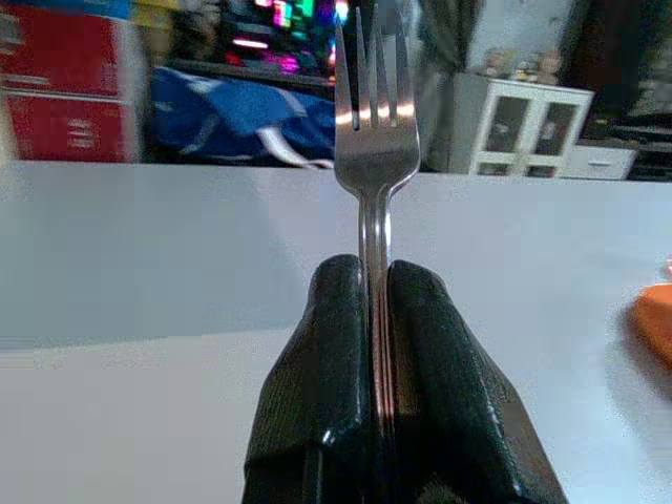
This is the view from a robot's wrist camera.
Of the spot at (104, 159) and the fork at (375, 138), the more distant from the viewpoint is the spot at (104, 159).
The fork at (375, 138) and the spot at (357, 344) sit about 2.9 inches from each other.
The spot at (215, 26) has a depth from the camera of 42.5 inches.
